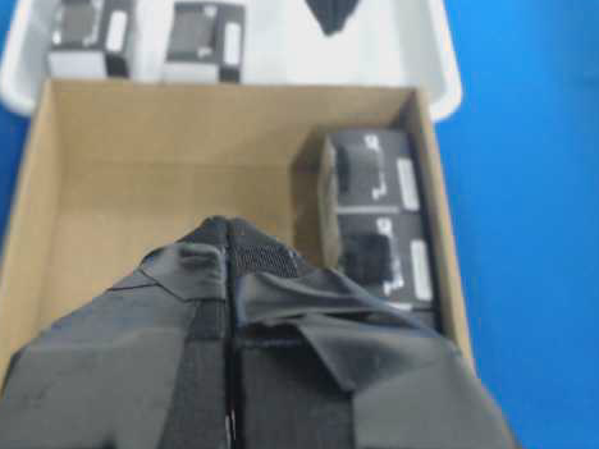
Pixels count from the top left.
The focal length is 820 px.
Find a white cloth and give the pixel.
I don't see a white cloth.
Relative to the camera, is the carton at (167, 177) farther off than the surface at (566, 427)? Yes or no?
Yes.
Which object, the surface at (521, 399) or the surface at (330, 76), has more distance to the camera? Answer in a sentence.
Of the surface at (521, 399) and the surface at (330, 76), the more remote from the camera is the surface at (330, 76).
